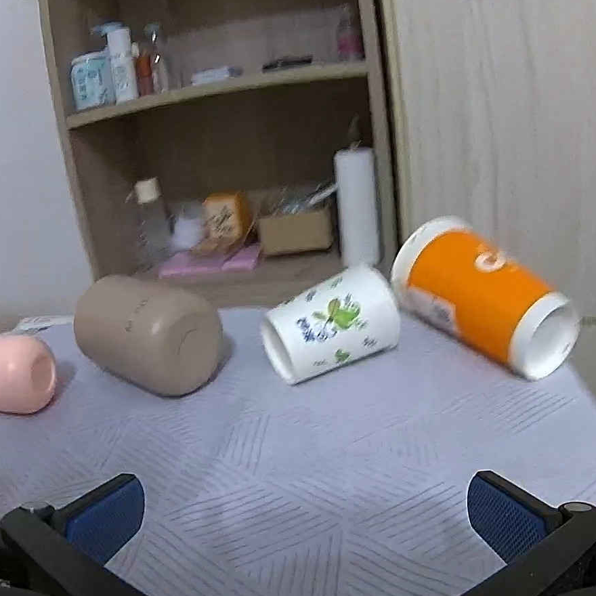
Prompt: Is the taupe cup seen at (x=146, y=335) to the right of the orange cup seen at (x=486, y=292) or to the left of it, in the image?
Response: left

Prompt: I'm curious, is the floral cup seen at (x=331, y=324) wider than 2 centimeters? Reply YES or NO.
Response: YES.

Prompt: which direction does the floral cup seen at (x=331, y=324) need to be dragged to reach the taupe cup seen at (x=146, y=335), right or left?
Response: left

